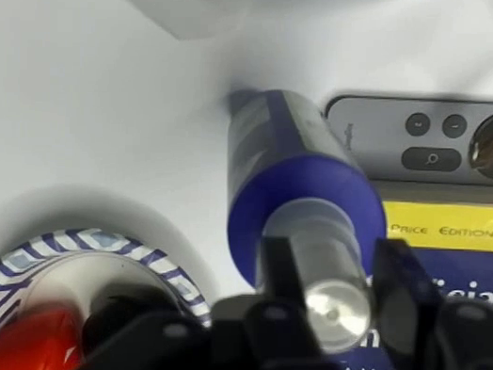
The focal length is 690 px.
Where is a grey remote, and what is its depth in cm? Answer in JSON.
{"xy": [407, 136], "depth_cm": 37.6}
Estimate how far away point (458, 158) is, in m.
0.377
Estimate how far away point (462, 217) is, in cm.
35.0
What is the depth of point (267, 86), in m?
0.380
